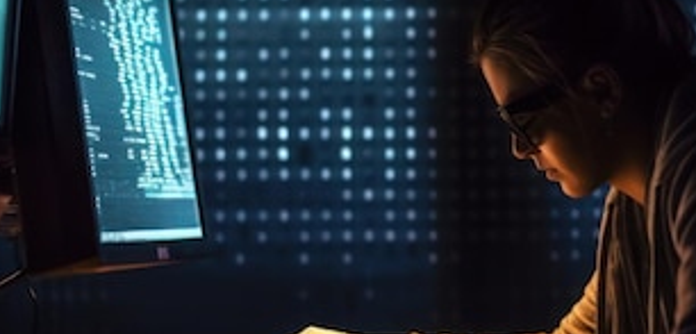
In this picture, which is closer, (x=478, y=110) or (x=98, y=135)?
(x=98, y=135)

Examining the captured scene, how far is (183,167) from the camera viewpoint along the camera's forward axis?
74.0 inches

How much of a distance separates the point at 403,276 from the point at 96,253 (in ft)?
4.81

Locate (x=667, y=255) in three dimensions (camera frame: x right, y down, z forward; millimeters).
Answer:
(356, 99, 1527)

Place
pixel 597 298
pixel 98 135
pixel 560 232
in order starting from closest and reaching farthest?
pixel 98 135 → pixel 597 298 → pixel 560 232

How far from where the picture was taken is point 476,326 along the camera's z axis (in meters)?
2.84

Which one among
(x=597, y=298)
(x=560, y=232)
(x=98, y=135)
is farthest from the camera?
(x=560, y=232)

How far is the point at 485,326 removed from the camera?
112 inches

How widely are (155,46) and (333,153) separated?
1.07m

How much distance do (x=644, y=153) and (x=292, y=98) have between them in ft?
4.34

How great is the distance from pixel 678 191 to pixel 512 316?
148 centimetres

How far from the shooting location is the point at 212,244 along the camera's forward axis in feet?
6.35

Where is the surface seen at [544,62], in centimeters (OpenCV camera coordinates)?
(22, -12, 157)

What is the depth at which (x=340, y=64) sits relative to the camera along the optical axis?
2.86m

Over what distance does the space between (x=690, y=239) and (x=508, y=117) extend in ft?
1.29

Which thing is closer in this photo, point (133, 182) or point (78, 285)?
point (133, 182)

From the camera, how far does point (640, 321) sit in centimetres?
175

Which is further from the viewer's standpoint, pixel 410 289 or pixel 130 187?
pixel 410 289

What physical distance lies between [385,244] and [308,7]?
0.51 meters

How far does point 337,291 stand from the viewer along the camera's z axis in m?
2.87

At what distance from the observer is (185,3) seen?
2.90 m

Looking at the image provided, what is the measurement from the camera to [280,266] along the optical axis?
287cm

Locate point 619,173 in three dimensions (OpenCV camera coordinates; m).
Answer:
(0.33, 0.01, 1.66)
